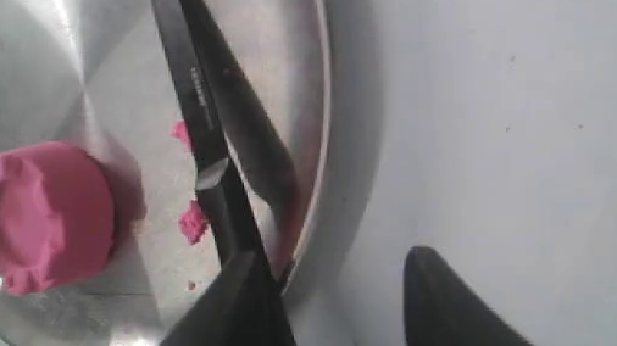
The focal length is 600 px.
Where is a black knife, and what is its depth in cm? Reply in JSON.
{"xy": [193, 101], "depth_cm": 23.1}
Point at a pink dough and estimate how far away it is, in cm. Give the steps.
Pixel: (42, 216)
Opposite edges: (25, 148), (56, 283)
Size in the image = √((56 − 25)² + (283 − 148)²) = 139 px
Actual size ≈ 5.9 cm
Distance from the camera = focal length × actual size / size in the image = 600 × 5.9 / 139 = 25.5 cm
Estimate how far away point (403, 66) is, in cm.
20.4
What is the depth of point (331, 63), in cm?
20.7
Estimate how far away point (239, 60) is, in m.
0.228
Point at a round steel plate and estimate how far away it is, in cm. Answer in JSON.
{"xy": [29, 4], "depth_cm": 28.2}
